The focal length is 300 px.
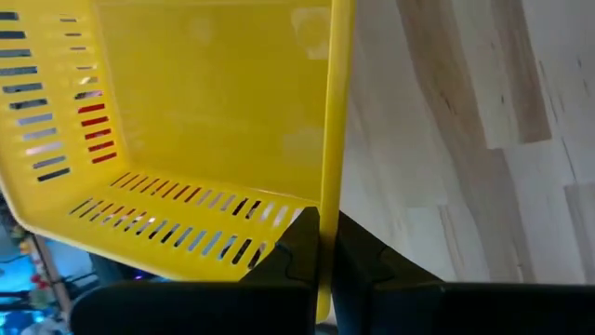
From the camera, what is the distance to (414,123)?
0.995 ft

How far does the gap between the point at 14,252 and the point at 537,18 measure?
11.674ft

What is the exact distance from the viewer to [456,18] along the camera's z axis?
0.257 m

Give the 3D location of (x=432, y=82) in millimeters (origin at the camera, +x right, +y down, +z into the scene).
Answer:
(126, -83, 283)

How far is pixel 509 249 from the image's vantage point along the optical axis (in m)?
0.279

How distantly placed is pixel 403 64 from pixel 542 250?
21.0 centimetres

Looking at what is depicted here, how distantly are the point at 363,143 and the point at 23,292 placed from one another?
344.0 cm

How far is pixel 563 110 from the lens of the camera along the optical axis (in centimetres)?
23.0

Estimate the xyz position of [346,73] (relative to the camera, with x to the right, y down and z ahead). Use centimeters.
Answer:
(1.1, -2.4, 7.4)

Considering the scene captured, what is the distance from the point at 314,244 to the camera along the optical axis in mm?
76

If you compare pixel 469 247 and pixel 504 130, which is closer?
pixel 504 130

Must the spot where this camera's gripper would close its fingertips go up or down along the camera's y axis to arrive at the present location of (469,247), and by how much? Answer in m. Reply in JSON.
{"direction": "down", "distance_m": 0.059}

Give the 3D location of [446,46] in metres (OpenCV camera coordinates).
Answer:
(0.132, -0.111, 0.268)

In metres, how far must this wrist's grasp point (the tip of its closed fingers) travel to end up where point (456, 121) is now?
0.226

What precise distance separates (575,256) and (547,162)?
0.273 feet

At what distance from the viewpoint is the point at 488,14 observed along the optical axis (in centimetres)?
24.3

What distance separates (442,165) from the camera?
0.297 meters

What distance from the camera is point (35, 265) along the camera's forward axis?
2594 mm

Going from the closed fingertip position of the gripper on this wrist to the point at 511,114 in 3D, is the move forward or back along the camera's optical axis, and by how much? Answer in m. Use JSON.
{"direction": "forward", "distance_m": 0.142}

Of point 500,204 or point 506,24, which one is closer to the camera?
point 506,24

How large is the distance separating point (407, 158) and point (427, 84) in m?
0.077

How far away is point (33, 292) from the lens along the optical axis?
8.431 feet

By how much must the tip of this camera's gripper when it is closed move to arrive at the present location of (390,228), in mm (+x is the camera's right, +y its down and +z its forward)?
(96, 49, 243)

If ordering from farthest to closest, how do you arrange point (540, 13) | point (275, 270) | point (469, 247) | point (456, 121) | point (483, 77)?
point (469, 247), point (456, 121), point (483, 77), point (540, 13), point (275, 270)

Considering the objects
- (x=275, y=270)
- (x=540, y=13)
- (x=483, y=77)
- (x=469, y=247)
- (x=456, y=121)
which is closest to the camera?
(x=275, y=270)

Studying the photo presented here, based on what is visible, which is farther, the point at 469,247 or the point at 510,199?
the point at 469,247
